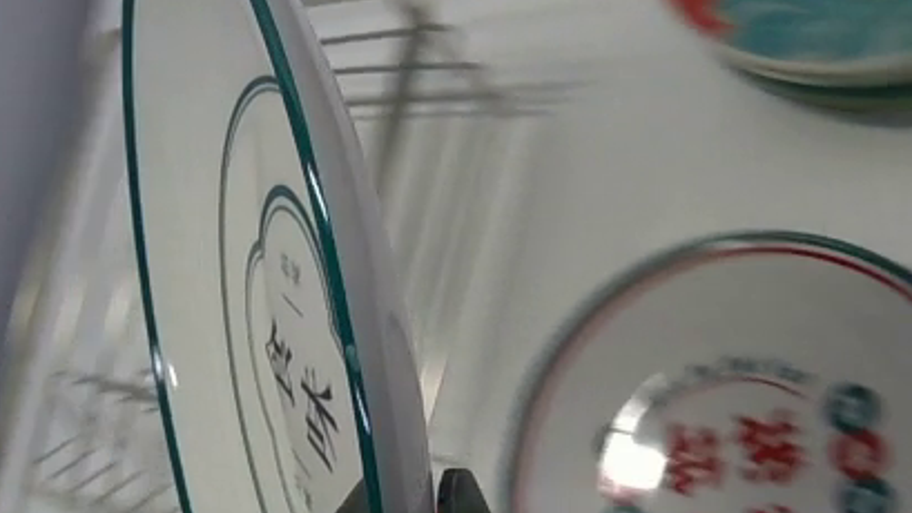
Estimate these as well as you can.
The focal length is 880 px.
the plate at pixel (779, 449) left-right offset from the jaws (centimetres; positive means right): 13.1
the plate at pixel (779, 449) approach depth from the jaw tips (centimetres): 11.5
